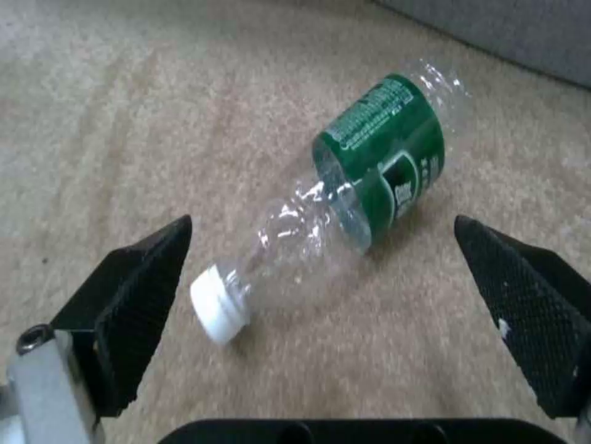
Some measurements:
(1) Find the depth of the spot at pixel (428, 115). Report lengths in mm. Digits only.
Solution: 180
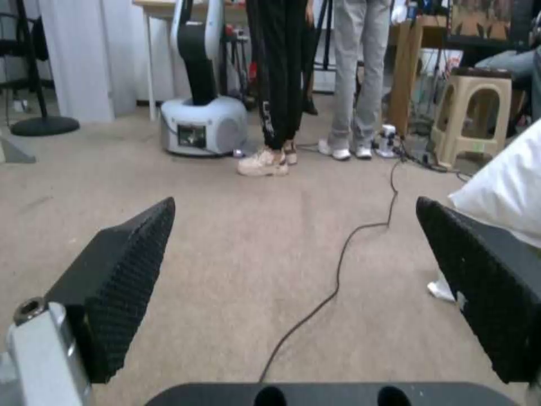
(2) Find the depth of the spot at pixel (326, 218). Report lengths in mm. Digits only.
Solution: 1181
